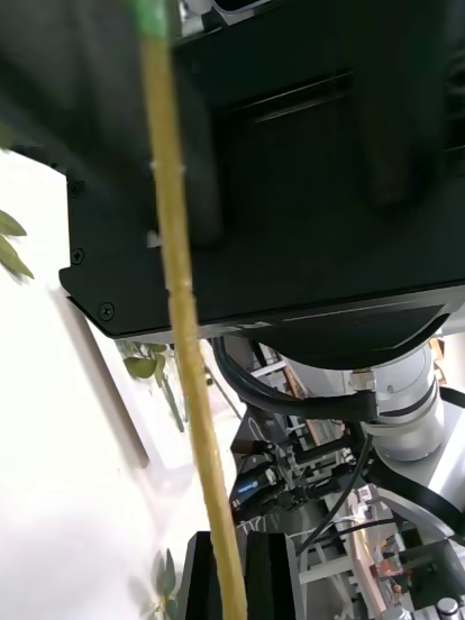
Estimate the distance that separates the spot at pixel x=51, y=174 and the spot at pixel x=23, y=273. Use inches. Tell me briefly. Between the spot at pixel x=51, y=174 and the spot at pixel x=23, y=273, the distance is 10.7 inches.
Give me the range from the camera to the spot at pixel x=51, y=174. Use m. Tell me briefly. Looking through the camera, the spot at pixel x=51, y=174 is about 0.773 metres away.
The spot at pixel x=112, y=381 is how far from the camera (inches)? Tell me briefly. The distance from the camera to the spot at pixel x=112, y=381 is 27.0 inches.
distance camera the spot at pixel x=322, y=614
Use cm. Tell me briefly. From the viewpoint of this photo, the spot at pixel x=322, y=614 is 348.2 centimetres away.
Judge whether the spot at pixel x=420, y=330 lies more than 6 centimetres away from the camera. yes
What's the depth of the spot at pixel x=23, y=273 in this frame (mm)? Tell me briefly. From the lens, the spot at pixel x=23, y=273 is about 580 millimetres away.
